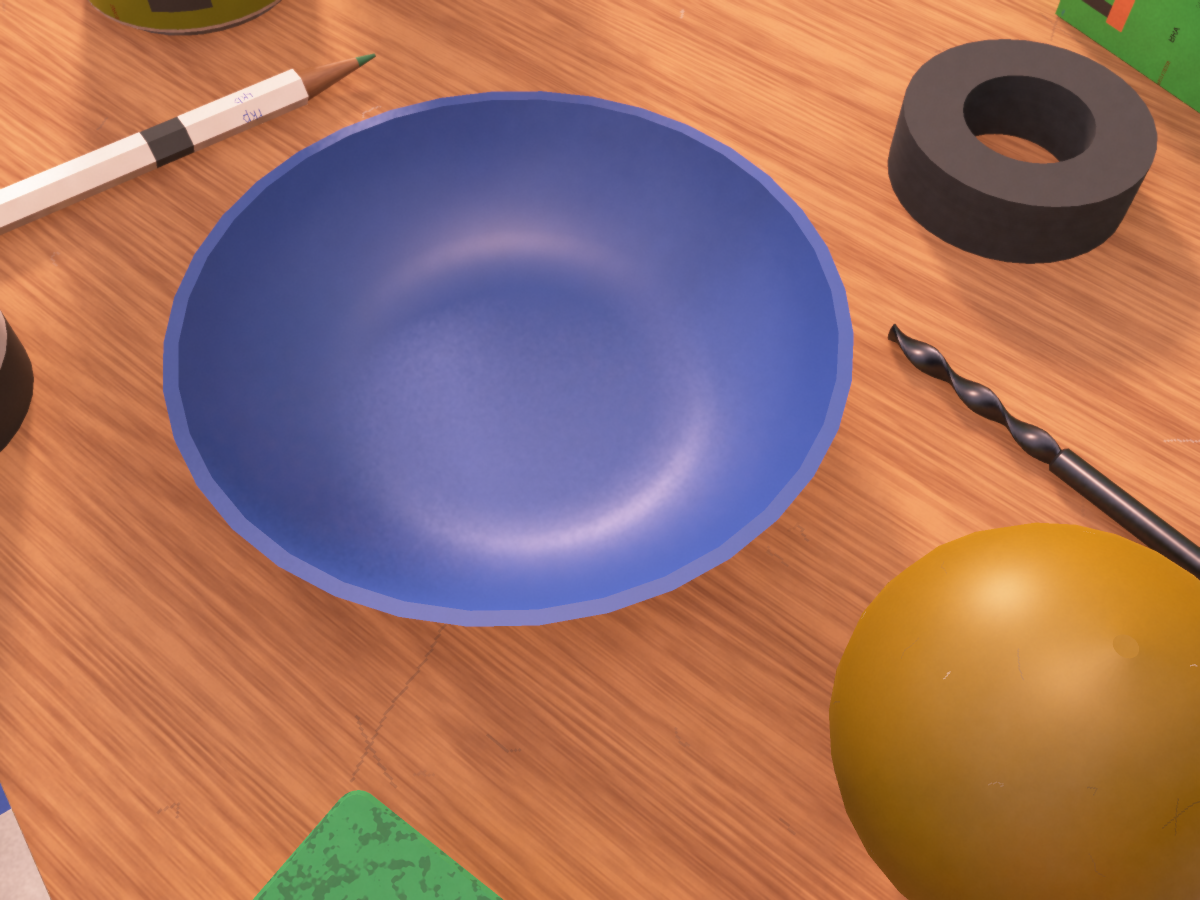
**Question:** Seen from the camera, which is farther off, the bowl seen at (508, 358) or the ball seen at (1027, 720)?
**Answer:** The bowl

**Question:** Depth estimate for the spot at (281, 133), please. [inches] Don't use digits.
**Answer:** Twelve inches

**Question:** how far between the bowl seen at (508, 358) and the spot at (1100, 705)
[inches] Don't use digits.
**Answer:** Six inches

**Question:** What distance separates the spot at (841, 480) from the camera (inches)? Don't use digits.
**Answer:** Ten inches

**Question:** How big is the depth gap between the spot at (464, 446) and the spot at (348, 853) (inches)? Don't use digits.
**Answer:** Three inches

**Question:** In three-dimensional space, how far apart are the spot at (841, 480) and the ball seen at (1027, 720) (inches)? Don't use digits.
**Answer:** Four inches

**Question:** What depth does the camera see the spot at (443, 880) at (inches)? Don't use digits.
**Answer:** Seven inches

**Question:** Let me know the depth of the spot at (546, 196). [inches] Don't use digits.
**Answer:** Eleven inches

